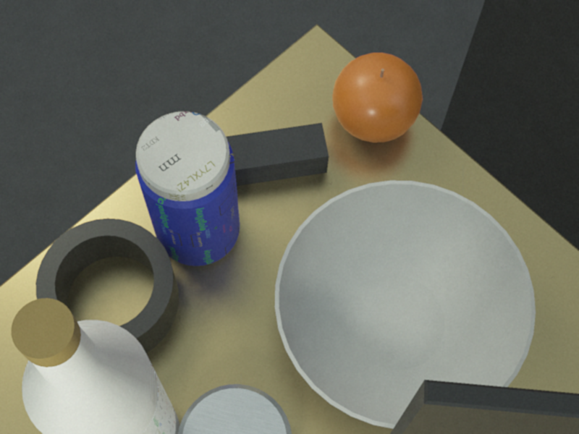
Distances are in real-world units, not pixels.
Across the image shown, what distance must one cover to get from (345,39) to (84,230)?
46.28 inches

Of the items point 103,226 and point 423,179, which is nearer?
point 103,226

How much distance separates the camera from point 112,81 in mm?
1791

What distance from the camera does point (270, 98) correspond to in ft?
2.782

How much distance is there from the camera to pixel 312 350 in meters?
0.735

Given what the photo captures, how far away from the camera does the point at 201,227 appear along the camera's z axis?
0.706 metres

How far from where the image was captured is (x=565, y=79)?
1.244 m

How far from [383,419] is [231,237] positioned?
0.188 meters

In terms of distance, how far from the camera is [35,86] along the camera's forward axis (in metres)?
1.784

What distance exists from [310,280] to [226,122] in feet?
0.565

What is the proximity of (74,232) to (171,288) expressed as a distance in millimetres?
90

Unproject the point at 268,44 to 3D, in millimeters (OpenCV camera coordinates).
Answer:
(-41, -332, 1827)

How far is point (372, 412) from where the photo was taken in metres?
0.706

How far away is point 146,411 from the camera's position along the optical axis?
1.848 feet

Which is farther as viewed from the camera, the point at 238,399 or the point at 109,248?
the point at 109,248

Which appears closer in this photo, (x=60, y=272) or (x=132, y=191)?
(x=60, y=272)

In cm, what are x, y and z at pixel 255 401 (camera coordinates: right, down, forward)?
(-2.6, 13.7, 70.8)
